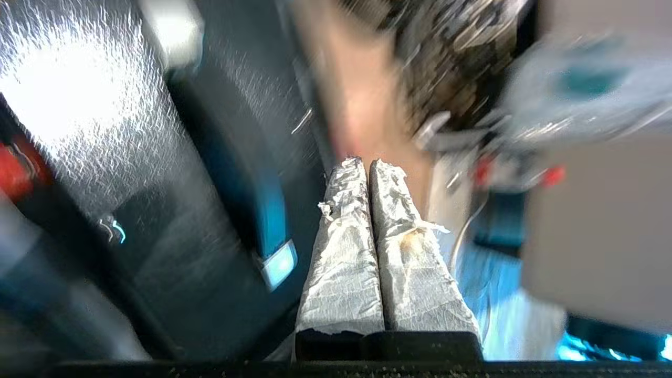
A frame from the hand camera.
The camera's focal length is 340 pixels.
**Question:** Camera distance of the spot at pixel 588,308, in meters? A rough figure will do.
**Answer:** Close to 0.70 meters.

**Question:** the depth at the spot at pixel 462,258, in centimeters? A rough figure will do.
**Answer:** Roughly 85 centimeters.

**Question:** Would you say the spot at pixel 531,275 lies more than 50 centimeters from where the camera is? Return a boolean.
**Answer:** true

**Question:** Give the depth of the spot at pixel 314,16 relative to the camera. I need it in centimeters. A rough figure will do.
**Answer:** Maybe 44 centimeters.

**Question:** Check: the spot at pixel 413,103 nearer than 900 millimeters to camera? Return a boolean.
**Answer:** true

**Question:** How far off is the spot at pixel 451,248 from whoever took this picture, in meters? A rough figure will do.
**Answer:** Roughly 0.80 meters from the viewpoint.

